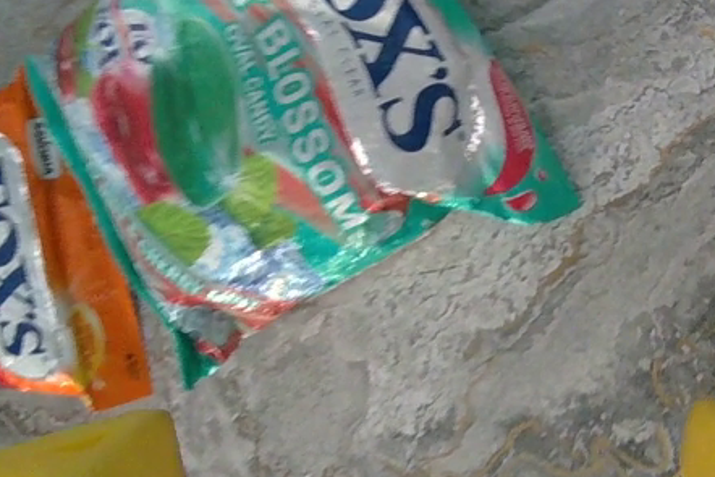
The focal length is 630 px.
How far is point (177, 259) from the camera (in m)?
0.181
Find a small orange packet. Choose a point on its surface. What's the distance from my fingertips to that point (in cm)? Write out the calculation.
Where the fingertips would meet: pixel (431, 437), depth ≈ 9.3 cm
Small orange packet: pixel (18, 295), depth ≈ 23.4 cm
Ahead = object depth − fingertip depth = 23.4 − 9.3 = 14.1 cm
Right of the fingertips ≈ -15.2 cm
Down from the fingertips ≈ 0.1 cm
Total distance = √(ahead² + right² + down²) = √(14.1² + (-15.2)² + 0.1²) = 20.7 cm
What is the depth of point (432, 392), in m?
0.197
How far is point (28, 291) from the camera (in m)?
0.233
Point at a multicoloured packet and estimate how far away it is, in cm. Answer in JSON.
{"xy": [277, 99], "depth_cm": 16.1}
